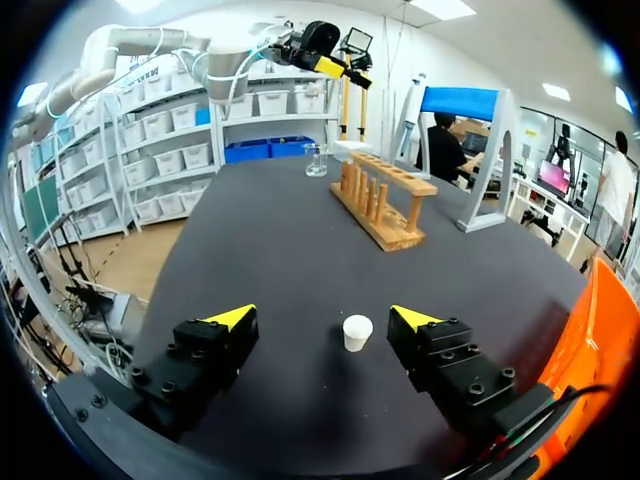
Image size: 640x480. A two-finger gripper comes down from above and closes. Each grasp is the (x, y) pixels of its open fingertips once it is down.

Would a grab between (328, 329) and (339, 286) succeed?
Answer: No

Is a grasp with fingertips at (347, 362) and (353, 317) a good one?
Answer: Yes

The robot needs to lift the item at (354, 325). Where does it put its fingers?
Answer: [[328, 337], [380, 340]]

